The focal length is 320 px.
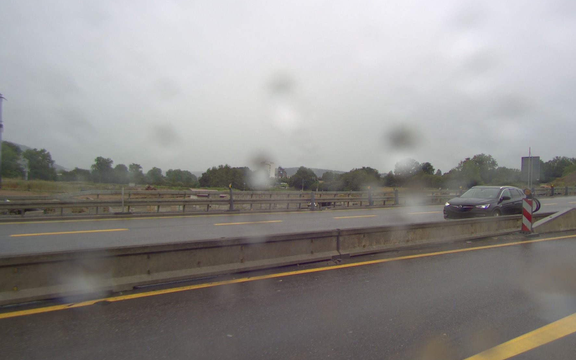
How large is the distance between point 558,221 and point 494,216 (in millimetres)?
1636

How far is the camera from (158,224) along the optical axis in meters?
10.9

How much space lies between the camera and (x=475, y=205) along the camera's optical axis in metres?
11.2

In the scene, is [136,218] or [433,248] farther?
[136,218]

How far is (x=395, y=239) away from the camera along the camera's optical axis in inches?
301

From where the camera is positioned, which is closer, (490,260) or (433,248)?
(433,248)

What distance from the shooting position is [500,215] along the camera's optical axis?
10.9 meters

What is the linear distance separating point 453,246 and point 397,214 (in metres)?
8.14

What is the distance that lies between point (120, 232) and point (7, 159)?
3.35m

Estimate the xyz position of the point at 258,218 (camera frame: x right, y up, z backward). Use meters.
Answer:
(-1.29, -1.56, -13.61)

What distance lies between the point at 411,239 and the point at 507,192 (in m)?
5.29

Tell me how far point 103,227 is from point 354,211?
12.1 meters

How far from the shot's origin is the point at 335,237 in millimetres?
6717

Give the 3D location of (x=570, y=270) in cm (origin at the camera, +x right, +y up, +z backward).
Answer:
(837, -259, -958)

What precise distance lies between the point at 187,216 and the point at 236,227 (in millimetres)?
4125

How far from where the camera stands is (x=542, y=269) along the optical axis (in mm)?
10061

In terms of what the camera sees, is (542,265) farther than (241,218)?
No

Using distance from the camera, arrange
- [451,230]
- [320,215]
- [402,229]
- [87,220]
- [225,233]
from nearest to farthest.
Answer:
[225,233] < [402,229] < [451,230] < [87,220] < [320,215]

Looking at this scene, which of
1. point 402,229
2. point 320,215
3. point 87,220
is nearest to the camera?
point 402,229

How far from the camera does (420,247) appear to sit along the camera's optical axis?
789cm

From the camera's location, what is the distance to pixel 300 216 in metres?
14.0

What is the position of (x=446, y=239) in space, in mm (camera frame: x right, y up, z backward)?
(4276, -1541, -8713)

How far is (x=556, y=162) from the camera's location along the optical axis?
33.1ft
